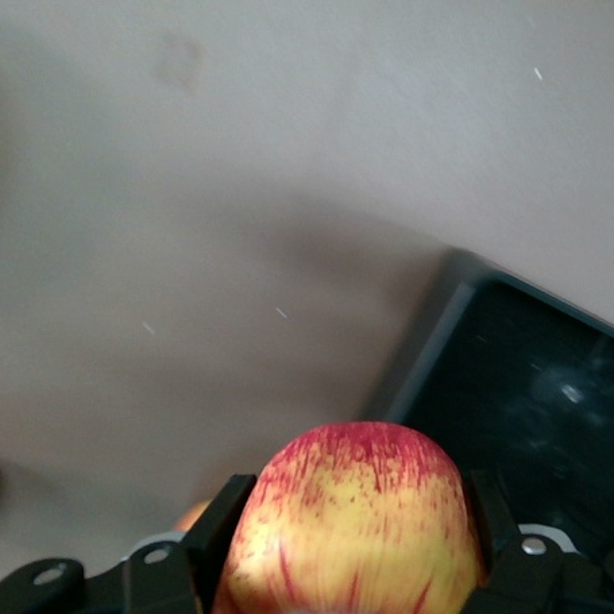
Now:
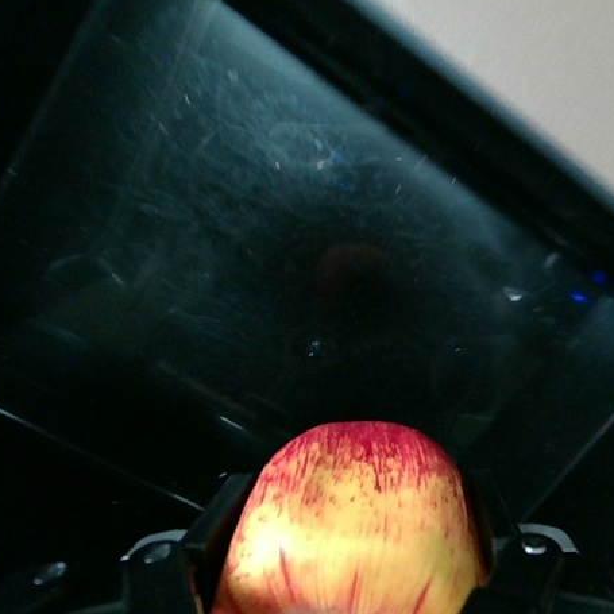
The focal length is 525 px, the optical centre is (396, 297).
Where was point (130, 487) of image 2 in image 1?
hidden
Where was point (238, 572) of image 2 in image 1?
on the gripper
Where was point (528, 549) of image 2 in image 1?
on the gripper
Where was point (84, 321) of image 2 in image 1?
hidden
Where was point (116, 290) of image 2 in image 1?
hidden
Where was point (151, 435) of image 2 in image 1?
hidden
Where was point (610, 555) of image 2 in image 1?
on the gripper
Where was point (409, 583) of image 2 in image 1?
moved
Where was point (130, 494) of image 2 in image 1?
hidden
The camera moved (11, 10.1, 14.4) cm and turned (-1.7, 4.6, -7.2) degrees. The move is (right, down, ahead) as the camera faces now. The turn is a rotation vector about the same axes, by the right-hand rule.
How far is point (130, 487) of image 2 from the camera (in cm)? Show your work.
Match in image 1: hidden, so can't triangulate
Estimated depth ≈ 25.9 cm
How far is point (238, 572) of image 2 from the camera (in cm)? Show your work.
Match in image 1: it moves with the camera, so can't triangulate
Estimated depth ≈ 10.6 cm
